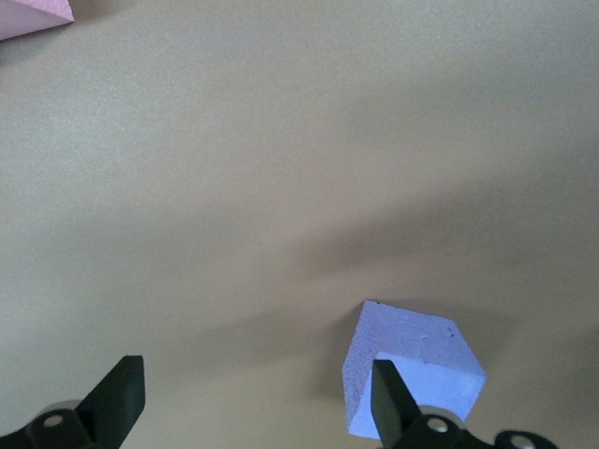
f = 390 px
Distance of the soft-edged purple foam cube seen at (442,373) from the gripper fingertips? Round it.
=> 11 cm
